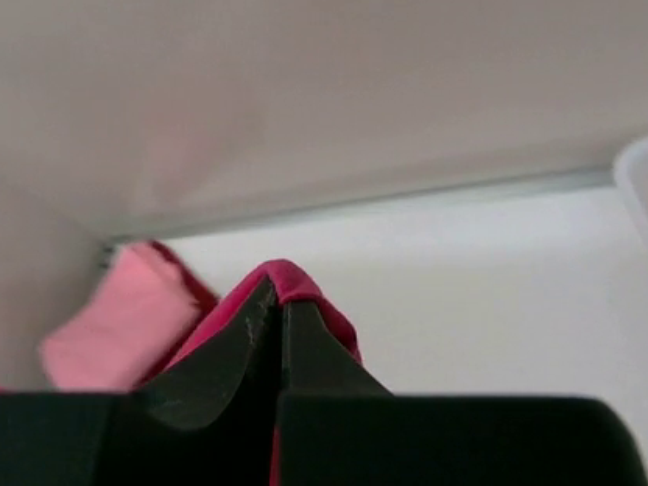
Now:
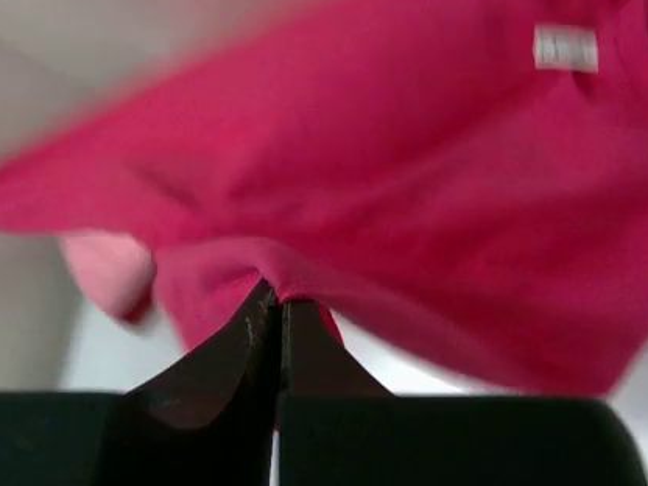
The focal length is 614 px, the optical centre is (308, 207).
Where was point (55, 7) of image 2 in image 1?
[61, 141]
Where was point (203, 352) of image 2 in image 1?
on the gripper
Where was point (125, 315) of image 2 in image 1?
hidden
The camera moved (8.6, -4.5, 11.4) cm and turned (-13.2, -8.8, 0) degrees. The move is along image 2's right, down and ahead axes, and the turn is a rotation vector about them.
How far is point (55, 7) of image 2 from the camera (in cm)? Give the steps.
In image 1: (61, 141)
Lens distortion: small
Without the rotation = (61, 141) rotated by (13.2, 8.8, 0) degrees = (156, -2)
Shift in x = 156 - 55 = 101 px
Pixels from centre = 156 - 308 = -152 px
Depth = (focal length × move right - pixels from centre × move ahead) / shift = (614 × 8.6 - (-152) × 11.4) / 101 = (5280.4 - (-1732.8)) / 101 = 7013.2 / 101 = 69.4 cm
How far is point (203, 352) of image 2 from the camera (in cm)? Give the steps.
In image 1: it moves with the camera, so can't triangulate
Depth ≈ 9.6 cm
